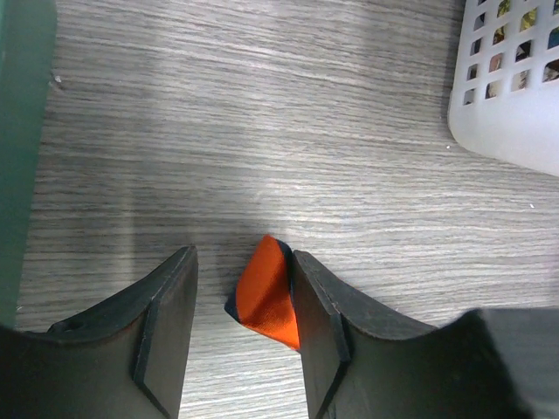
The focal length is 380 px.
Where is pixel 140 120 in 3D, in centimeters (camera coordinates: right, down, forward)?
(-5.2, -3.3, 13.7)

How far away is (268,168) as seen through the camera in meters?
0.159

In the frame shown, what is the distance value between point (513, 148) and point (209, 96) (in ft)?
0.385

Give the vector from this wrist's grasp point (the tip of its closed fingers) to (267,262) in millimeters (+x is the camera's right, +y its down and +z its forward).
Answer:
(11, 2, -1)

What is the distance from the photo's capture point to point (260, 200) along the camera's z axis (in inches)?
6.26

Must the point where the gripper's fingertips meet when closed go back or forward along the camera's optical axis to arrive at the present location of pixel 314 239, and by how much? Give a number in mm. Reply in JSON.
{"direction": "forward", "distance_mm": 22}

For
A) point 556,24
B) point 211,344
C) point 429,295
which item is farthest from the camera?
point 429,295

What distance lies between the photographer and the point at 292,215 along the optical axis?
0.165 metres

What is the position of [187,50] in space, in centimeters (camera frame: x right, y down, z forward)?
(-3.5, -6.1, 14.1)

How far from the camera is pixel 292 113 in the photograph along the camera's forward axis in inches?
6.30

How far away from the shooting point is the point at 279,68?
0.156 metres

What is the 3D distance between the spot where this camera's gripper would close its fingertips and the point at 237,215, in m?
0.018

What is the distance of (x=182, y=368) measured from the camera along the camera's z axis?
11.4cm

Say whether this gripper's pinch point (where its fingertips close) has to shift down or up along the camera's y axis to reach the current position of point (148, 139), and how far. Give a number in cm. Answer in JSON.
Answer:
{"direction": "up", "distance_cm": 4.5}

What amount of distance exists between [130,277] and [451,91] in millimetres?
171

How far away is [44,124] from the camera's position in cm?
12.5

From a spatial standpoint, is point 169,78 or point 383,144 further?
point 383,144

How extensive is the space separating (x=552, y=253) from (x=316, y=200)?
0.519ft

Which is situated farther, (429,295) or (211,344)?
(429,295)

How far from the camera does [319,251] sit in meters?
0.172

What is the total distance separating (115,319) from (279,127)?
4.18 inches

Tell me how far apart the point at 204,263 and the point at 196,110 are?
61 millimetres

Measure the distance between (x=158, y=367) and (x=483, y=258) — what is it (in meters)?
0.187

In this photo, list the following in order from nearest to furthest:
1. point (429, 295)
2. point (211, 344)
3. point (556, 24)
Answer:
1. point (556, 24)
2. point (211, 344)
3. point (429, 295)

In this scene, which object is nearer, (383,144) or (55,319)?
(55,319)

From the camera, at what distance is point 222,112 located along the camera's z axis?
0.149 m

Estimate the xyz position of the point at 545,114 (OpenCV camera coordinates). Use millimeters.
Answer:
(85, -30, 128)
